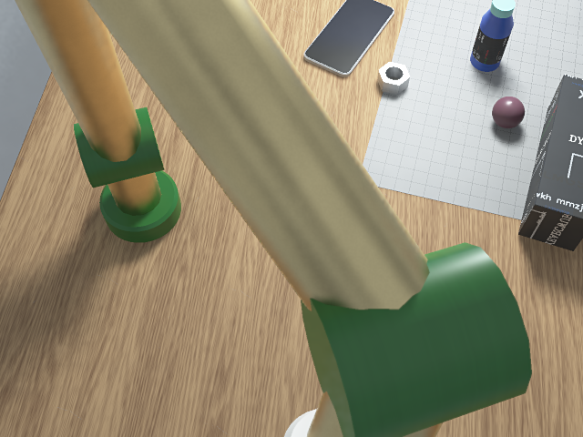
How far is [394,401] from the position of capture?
0.871 feet

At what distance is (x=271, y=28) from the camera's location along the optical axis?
1030 millimetres

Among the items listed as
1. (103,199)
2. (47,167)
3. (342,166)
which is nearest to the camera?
(342,166)

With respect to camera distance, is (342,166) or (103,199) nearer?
(342,166)

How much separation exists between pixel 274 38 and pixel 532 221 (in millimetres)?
611

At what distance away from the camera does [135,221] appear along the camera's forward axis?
32.42 inches

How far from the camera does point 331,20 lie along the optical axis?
3.368 feet

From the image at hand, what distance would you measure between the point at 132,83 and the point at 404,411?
2.627ft

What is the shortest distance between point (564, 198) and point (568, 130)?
0.336ft

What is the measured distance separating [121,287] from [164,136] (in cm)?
22.1

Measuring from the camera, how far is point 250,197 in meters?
0.27

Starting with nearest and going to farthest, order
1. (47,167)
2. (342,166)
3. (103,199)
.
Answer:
(342,166) < (103,199) < (47,167)

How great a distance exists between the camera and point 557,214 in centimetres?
78.7

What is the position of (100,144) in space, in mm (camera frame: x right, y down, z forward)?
(-185, -72, 687)

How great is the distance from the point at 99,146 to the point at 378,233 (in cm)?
48.0

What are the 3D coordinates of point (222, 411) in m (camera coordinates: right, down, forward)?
(-0.073, 0.206, 0.744)

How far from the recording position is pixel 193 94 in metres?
0.27

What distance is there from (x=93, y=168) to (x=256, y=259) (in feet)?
0.72

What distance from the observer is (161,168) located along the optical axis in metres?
0.76

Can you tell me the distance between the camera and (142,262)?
835 mm

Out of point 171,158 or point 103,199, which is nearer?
point 103,199

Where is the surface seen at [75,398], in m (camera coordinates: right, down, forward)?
(-0.230, 0.192, 0.754)
